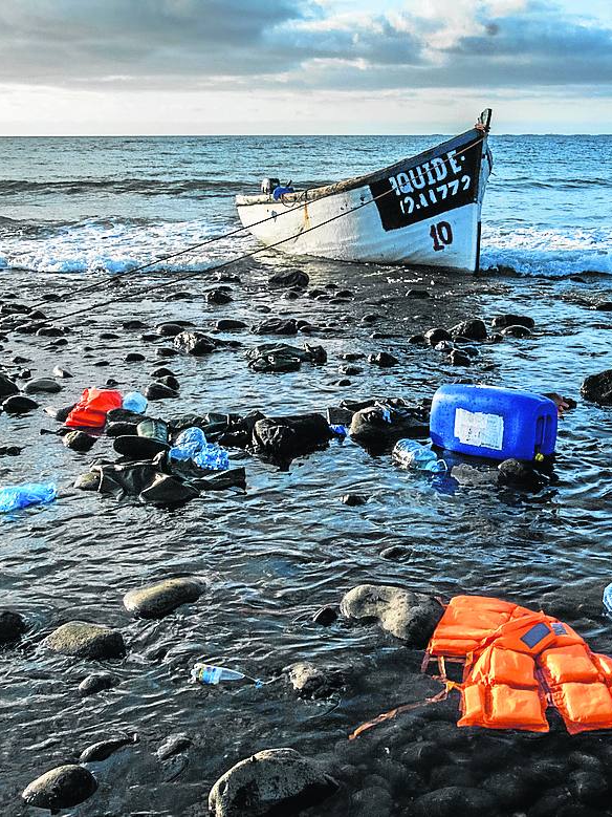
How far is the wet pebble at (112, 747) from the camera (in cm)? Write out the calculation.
Endpoints: (79, 761), (137, 735)
True size: about 26.0 cm
Apparent size = sqrt((137 - 79)^2 + (761 - 735)^2) = 64 px
Focal length: about 900 px
Distance from the camera = focal length * true size / apparent size = 900 * 26.0 / 64 = 365.6 cm
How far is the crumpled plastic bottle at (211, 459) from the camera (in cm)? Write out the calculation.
Endpoints: (192, 460), (230, 460)
True size: about 29.8 cm
Apparent size = 230 - 192 = 38 px
Distance from the camera = focal length * true size / apparent size = 900 * 29.8 / 38 = 705.8 cm
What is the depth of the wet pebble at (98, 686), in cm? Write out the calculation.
Endpoints: (77, 691), (117, 677)
True size: about 19.5 cm
Apparent size = sqrt((117 - 77)^2 + (691 - 677)^2) = 42 px
Distance from the camera = focal length * true size / apparent size = 900 * 19.5 / 42 = 417.9 cm
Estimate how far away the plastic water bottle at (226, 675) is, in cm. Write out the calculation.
Endpoints: (190, 672), (262, 682)
True size: about 33.8 cm
Apparent size = sqrt((262 - 190)^2 + (682 - 672)^2) = 73 px
Distance from the camera = focal length * true size / apparent size = 900 * 33.8 / 73 = 416.7 cm
